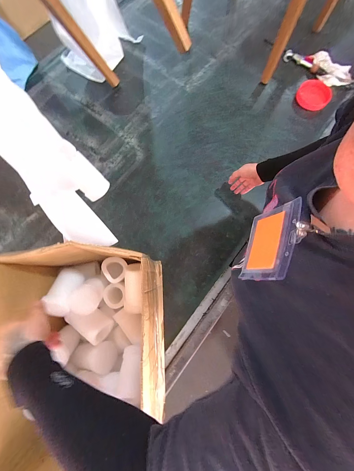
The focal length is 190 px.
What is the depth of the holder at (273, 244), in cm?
24.4
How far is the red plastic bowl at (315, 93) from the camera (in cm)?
82.5
